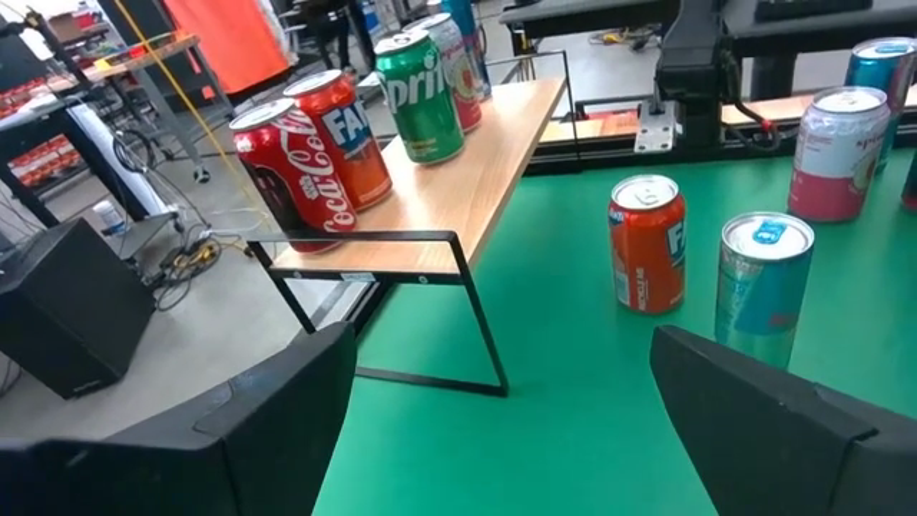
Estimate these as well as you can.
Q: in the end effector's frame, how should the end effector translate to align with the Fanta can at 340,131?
left: 118 mm, up: 25 mm
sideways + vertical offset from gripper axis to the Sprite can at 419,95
left: 53 mm, up: 54 mm
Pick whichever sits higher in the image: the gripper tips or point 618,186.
point 618,186
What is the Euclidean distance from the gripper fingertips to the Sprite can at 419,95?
380 mm
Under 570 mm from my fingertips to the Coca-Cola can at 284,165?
yes
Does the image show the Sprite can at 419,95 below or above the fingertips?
above
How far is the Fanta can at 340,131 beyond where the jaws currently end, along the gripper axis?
321 mm
